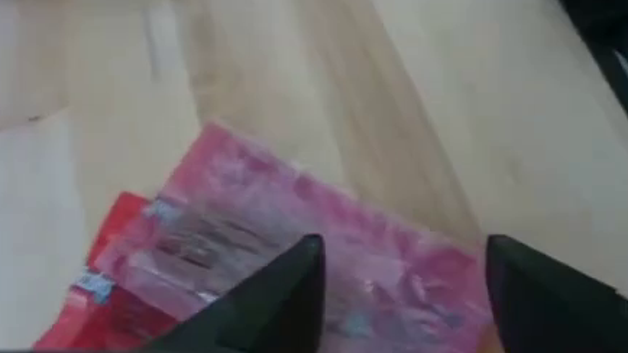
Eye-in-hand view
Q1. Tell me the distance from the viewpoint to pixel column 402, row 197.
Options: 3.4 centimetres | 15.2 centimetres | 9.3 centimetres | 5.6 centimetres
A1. 15.2 centimetres

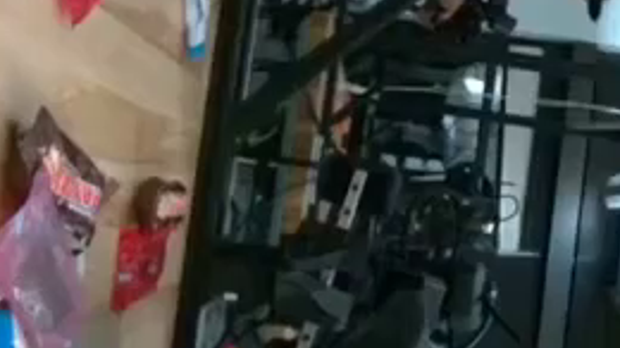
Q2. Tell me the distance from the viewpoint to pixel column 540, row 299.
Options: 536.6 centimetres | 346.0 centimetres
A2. 346.0 centimetres

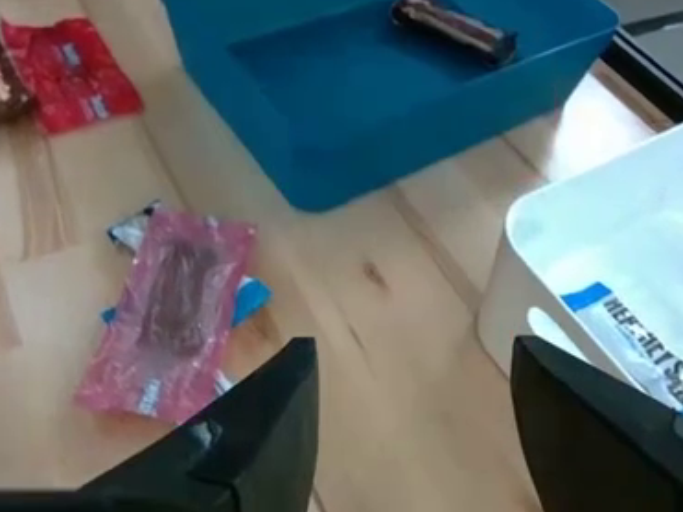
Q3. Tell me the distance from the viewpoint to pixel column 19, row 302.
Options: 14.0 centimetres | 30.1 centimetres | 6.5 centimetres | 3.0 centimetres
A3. 30.1 centimetres

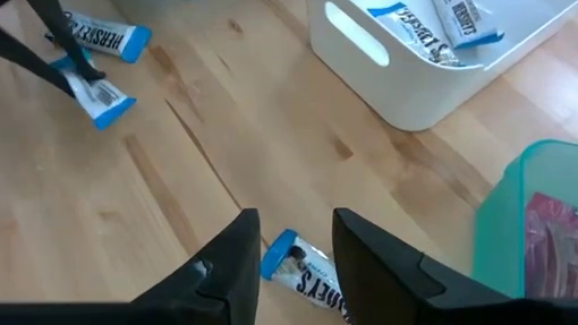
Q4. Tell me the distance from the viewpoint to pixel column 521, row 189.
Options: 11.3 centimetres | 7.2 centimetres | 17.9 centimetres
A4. 17.9 centimetres

